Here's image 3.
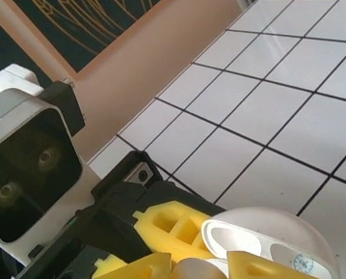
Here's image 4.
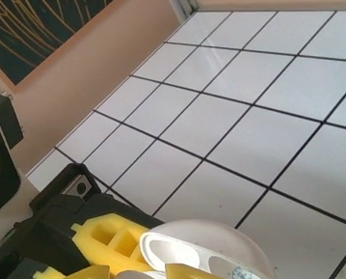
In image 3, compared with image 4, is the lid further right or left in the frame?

right

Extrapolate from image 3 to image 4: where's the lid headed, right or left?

left

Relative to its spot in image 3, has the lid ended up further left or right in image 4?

left

